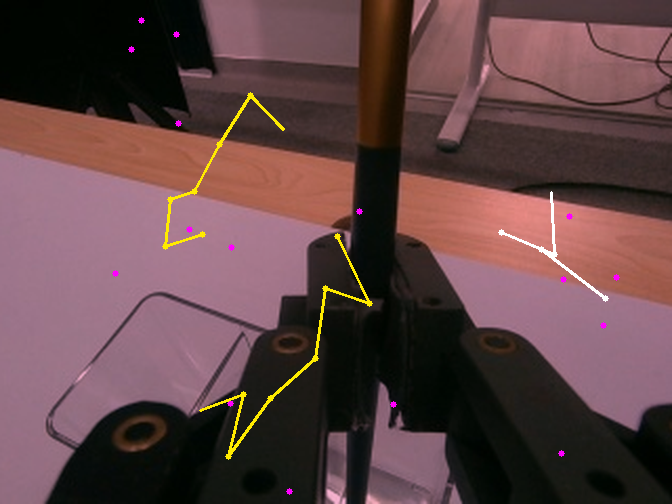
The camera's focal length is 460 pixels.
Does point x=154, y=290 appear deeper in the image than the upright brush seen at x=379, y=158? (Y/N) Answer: Y
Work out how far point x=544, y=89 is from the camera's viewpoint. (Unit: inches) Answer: 65.2
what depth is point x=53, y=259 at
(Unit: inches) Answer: 13.4
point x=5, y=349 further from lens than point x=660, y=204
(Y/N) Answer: N
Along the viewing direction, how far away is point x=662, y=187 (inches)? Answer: 51.6
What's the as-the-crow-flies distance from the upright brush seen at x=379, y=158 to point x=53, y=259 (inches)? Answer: 13.5
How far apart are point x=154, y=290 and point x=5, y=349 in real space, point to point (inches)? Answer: 3.9
